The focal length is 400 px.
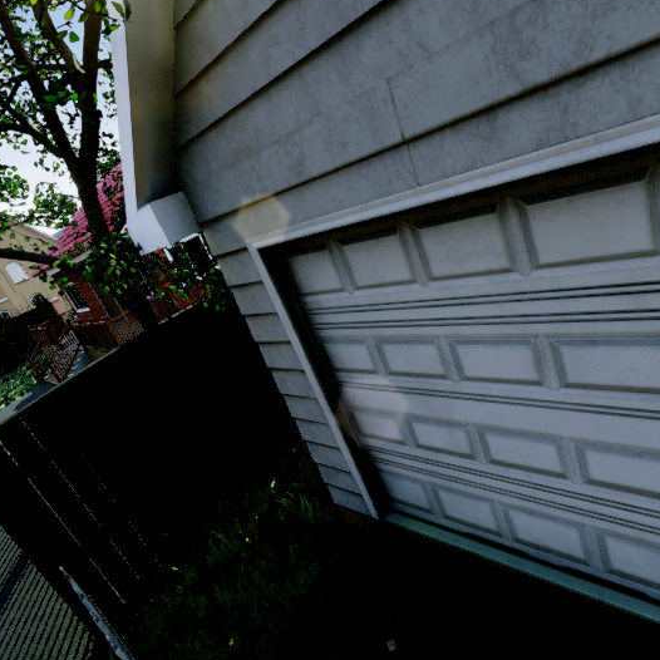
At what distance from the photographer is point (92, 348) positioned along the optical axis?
13.0 m

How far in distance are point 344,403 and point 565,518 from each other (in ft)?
4.96

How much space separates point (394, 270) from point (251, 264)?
103cm

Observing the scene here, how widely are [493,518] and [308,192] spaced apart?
2.45m

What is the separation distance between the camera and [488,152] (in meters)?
1.52

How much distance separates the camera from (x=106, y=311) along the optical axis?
51.8 ft

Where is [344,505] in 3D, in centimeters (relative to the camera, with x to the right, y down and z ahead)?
(12, 156, 375)

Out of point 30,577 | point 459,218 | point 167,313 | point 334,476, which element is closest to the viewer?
point 459,218

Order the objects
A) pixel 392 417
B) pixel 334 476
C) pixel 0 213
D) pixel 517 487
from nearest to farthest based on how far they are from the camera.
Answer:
pixel 517 487
pixel 392 417
pixel 334 476
pixel 0 213

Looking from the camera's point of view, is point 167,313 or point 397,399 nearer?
point 397,399

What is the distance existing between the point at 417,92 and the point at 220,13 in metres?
1.12

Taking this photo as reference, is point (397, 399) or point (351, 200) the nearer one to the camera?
point (351, 200)

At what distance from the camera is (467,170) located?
62.6 inches

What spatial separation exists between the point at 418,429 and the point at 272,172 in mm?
1911

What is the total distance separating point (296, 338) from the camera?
2834 millimetres

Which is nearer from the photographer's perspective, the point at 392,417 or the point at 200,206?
the point at 200,206

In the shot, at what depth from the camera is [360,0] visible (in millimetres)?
1480

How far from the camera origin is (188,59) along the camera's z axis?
210cm

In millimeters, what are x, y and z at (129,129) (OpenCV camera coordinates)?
(-1196, -1193, 2250)

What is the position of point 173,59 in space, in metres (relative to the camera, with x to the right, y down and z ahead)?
(-0.90, -1.56, 2.16)

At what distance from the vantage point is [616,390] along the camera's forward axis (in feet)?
6.20

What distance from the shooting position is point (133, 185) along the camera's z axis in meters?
2.53

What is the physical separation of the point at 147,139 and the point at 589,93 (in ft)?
7.53
